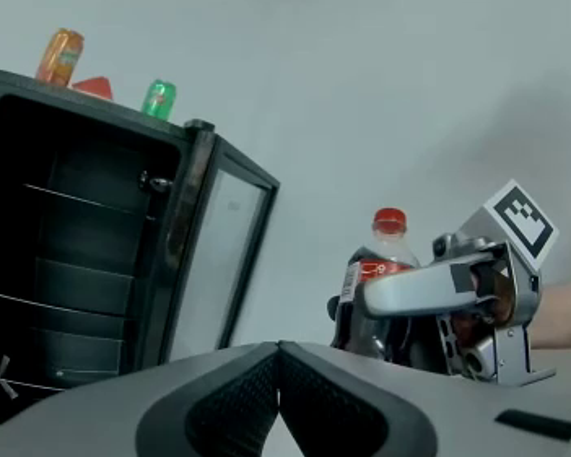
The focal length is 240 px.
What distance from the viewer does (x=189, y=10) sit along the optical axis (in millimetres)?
643

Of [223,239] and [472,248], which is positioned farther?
[223,239]

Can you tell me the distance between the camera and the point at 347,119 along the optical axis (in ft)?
2.268

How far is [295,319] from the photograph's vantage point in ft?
2.375

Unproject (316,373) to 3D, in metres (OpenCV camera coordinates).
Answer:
(0.011, 0.051, 0.079)

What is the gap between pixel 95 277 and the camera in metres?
0.596

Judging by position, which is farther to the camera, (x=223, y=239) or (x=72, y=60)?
(x=223, y=239)

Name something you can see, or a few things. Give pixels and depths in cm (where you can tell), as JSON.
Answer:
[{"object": "fridge door", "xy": [226, 256], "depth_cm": 68.7}, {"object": "bottle", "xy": [386, 262]}]

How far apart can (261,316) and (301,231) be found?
318mm

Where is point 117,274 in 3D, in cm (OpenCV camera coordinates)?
(-48.8, 13.8, 63.1)

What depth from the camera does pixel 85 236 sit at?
0.565 meters

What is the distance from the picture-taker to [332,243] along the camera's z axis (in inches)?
26.92

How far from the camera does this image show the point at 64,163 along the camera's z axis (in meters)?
0.495

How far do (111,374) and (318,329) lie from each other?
0.749 m

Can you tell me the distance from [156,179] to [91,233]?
0.352m

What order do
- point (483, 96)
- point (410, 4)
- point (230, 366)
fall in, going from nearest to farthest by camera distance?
point (230, 366)
point (483, 96)
point (410, 4)

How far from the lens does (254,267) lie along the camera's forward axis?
831 mm

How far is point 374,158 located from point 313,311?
1.534 ft
